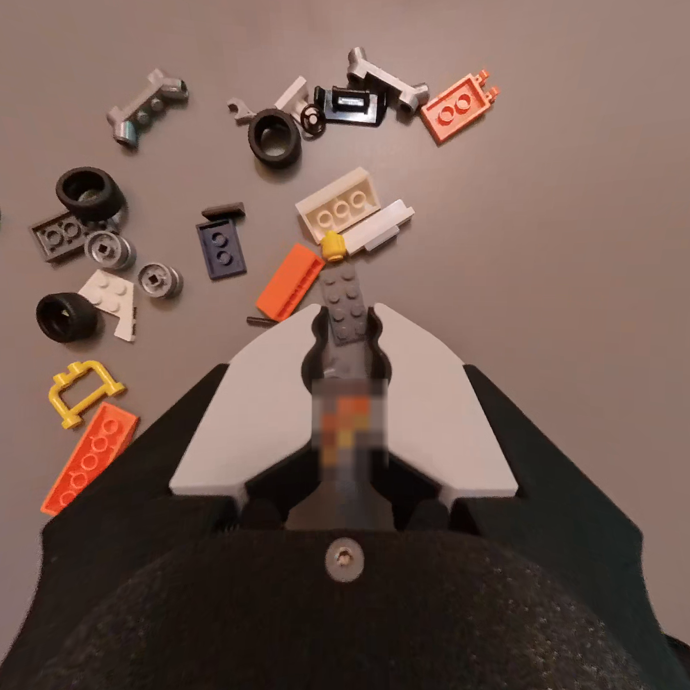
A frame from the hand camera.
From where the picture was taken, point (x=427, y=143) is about 13.9 cm away.
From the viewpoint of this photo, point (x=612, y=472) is 15.1 cm away.
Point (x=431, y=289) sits 14.5 cm from the camera.
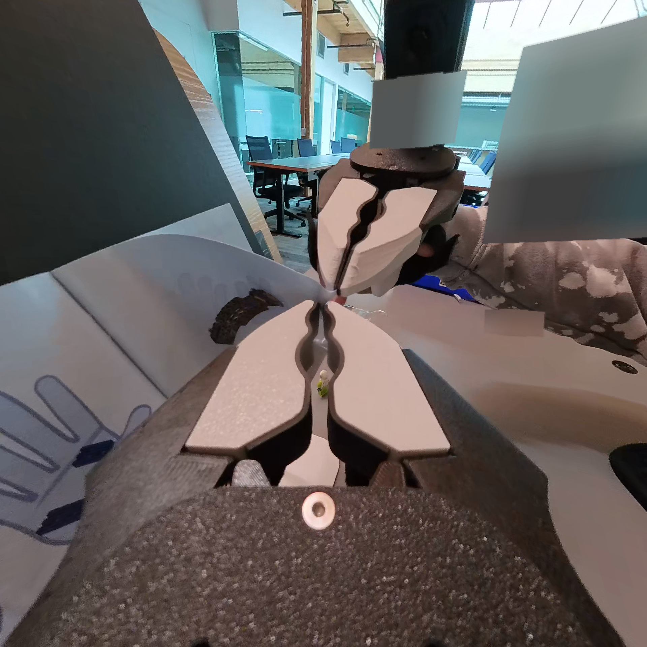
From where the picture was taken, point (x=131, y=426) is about 10.8 cm away.
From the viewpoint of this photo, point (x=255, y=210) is 25.8 cm away.
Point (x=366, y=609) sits 3.9 cm from the camera.
